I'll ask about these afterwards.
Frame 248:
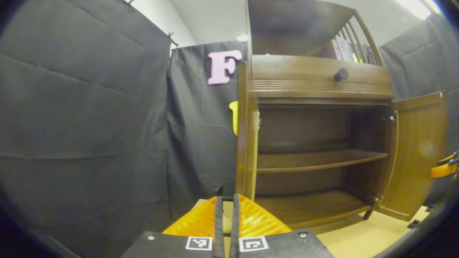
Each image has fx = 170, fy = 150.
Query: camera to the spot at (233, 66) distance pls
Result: About 61.0 centimeters.
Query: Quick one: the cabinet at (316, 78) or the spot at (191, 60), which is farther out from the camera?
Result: The farther one is the spot at (191, 60).
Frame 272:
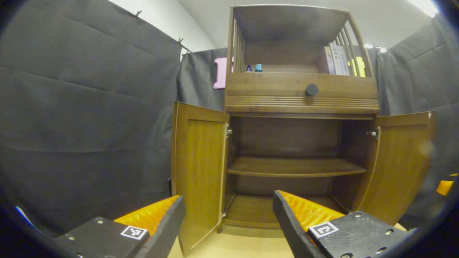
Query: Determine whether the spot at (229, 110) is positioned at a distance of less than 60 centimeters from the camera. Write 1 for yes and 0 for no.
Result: 1
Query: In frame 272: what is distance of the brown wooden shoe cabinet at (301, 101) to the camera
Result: I'd estimate 25.5 centimeters.
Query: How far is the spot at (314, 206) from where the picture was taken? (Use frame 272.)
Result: 9.5 centimeters.
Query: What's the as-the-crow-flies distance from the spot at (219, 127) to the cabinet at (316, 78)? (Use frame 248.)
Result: Straight line: 45.2 centimeters.
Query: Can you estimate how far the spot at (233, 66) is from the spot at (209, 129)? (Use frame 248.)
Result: Estimated: 29.5 centimeters.
